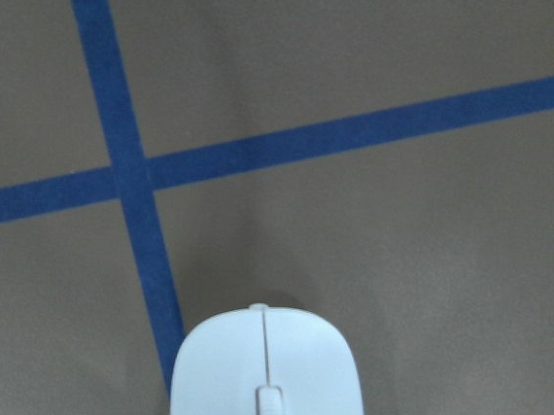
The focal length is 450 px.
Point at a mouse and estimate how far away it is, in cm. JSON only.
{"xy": [265, 374], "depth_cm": 13.1}
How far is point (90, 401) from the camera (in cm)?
15.4
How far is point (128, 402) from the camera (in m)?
0.155
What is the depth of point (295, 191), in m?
0.145
